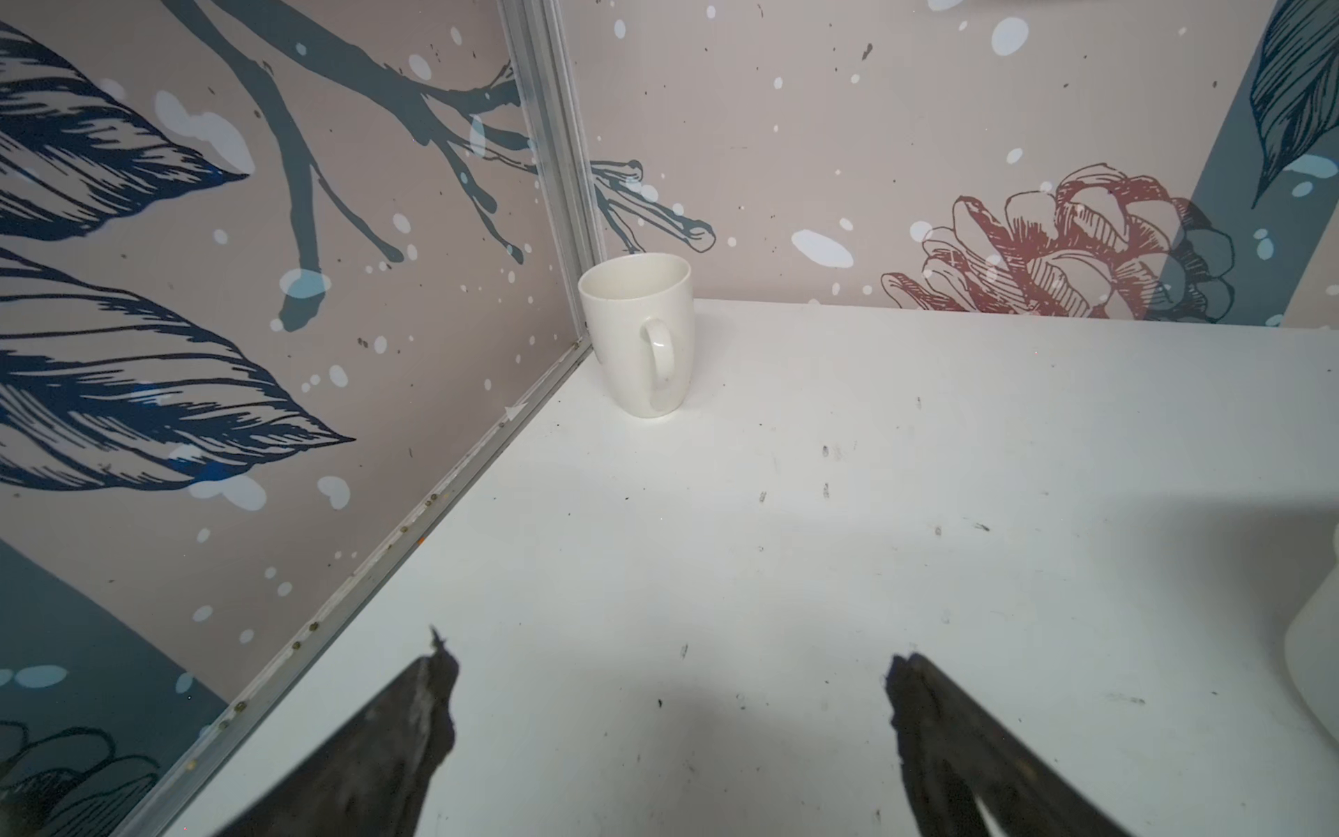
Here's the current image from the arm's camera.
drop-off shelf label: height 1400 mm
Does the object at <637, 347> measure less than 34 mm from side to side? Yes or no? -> no
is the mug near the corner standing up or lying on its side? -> it's standing upright with its opening facing up.
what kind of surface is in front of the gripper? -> a white, slightly marked tabletop
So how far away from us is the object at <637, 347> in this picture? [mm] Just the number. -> 322
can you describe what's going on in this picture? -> a white mug sits on a scuffed white surface near the corner where two patterned walls meet. the walls are pinkish beige and teal with leaves, branches and a reddish flower on them. two dark gripper fingers show at the bottom, and part of a white object peeks in at the right edge.
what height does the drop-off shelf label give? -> 1400 mm
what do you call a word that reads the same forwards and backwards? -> it's called a palindrome, like 'level'.
